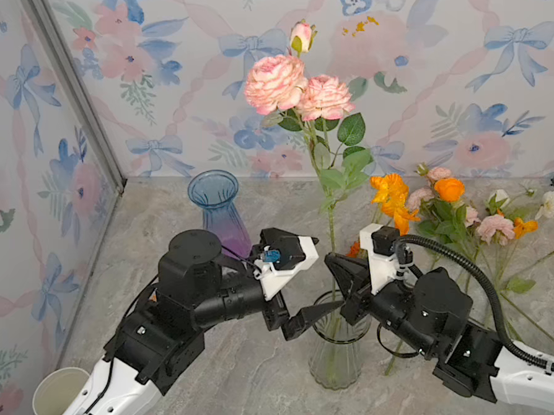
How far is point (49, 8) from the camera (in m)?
0.903
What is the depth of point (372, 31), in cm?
95.1
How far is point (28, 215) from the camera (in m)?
0.885
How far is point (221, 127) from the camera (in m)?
1.140
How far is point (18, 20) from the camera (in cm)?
86.3
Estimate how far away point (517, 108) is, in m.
1.103
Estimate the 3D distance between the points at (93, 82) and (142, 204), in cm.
31.1
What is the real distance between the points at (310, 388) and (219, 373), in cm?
18.1
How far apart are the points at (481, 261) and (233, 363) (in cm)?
59.3
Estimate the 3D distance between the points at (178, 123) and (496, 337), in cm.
87.6
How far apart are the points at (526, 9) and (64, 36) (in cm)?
93.7
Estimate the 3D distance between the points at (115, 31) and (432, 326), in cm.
85.2
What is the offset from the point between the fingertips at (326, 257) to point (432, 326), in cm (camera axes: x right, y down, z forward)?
12.5, 7.5, -14.7
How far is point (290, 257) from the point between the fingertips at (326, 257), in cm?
21.0
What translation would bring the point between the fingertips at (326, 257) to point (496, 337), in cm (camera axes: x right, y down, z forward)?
21.0, 9.4, -12.8
